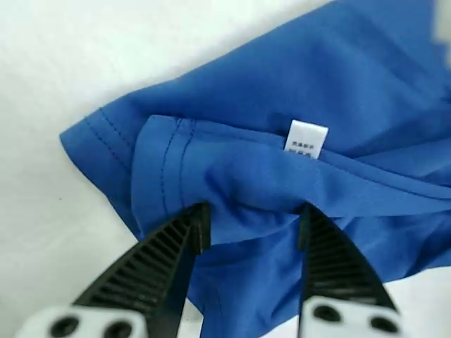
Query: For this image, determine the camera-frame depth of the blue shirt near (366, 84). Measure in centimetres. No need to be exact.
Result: 13cm
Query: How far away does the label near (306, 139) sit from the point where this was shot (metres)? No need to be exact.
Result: 0.13m
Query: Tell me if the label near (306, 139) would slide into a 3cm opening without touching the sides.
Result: yes
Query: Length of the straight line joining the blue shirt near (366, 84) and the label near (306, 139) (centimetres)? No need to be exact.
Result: 3cm
